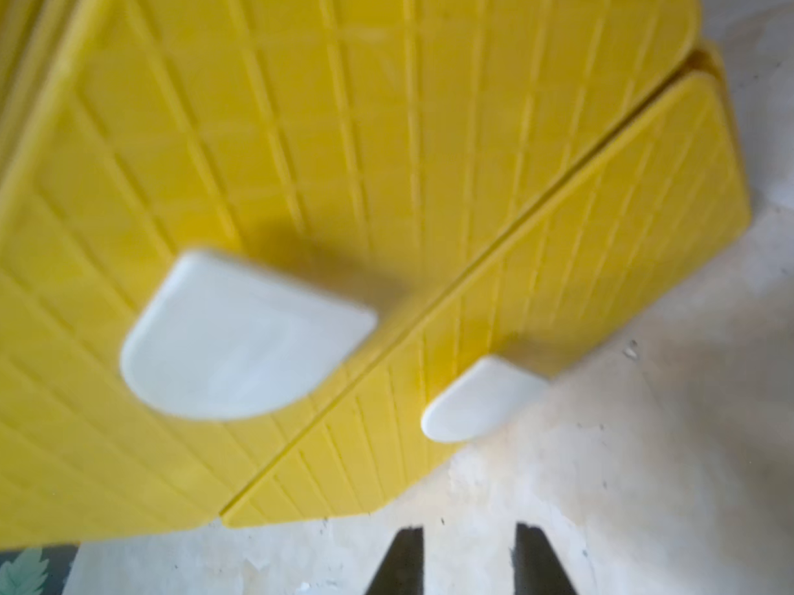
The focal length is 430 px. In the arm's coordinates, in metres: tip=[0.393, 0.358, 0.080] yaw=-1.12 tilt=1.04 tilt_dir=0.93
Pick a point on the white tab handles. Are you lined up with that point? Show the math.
White tab handles: pixel (481, 400)
Going straight down, the gripper lands at: (580, 537)
Offset right in the image ~ -0.009 m
Offset up in the image ~ 0.036 m
Image right, in the arm's axes = (cos(yaw), sin(yaw)) = (cos(-1.12), sin(-1.12)) = (0.436, -0.900)
Image up, in the arm's axes = (-sin(yaw), cos(yaw)) = (0.900, 0.436)
Move = offset right * image right + offset up * image up = -0.009 * (0.436, -0.900) + 0.036 * (0.900, 0.436) = (0.028, 0.024) m
New position = tip + move = (0.393, 0.358) + (0.028, 0.024) = (0.421, 0.382) m
Length of the move = sqrt(0.028**2 + 0.024**2) = 0.037 m
Lined up (within 0.02 m)? 0.037 >= 0.02, so no
